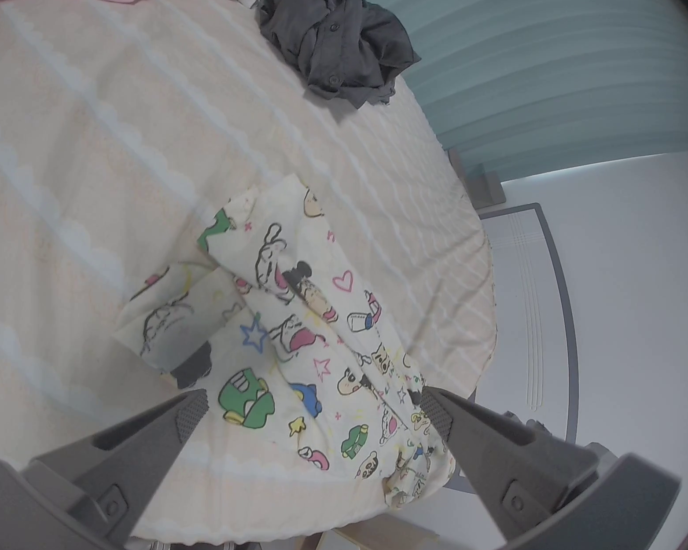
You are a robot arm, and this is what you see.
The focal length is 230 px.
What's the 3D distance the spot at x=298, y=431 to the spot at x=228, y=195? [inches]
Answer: I'd say 8.3 in.
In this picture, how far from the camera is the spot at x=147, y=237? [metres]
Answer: It's 0.115 m away.
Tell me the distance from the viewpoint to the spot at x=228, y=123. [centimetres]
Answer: That's 17.1 cm.
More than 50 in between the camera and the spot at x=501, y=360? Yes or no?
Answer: no
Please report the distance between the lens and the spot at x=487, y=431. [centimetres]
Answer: Maybe 5.4 cm.
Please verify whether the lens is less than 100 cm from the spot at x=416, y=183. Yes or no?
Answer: yes
